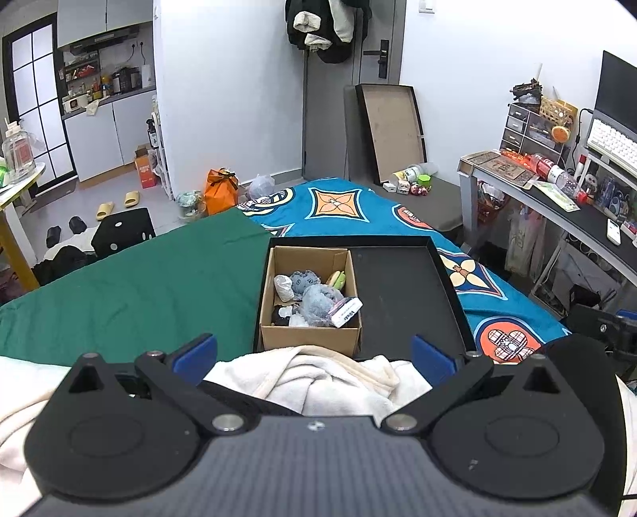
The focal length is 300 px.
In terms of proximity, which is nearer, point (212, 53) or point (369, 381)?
point (369, 381)

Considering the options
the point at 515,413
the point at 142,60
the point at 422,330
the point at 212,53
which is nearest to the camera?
the point at 515,413

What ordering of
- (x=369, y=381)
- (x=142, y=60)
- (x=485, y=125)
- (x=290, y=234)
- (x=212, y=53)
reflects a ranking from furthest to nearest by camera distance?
(x=142, y=60) → (x=212, y=53) → (x=485, y=125) → (x=290, y=234) → (x=369, y=381)

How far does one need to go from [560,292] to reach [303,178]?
172.2cm

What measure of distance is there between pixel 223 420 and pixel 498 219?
3.918 ft

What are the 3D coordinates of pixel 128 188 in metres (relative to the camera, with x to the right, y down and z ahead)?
(-1.446, -0.596, 1.918)

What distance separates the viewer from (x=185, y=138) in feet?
4.771

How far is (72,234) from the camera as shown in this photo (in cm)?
146.5

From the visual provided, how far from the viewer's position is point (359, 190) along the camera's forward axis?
92.4 cm

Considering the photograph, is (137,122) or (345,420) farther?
(137,122)

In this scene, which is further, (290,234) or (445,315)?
(290,234)

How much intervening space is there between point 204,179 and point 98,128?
1.310 m

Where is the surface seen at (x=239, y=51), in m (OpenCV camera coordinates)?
(-0.411, -1.173, 1.271)

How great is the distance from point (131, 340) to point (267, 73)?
1.581 metres

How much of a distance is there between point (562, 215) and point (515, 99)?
0.488 metres

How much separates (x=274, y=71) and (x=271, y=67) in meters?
0.034

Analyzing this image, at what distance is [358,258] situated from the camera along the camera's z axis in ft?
2.183

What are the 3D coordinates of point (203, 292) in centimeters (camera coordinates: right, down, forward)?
(-23.3, 5.6, 58.9)

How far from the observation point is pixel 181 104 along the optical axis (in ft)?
4.330

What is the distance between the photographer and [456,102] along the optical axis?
942 mm

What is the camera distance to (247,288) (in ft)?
1.970

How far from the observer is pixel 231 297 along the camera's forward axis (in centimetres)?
58.1

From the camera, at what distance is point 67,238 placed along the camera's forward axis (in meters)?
1.434
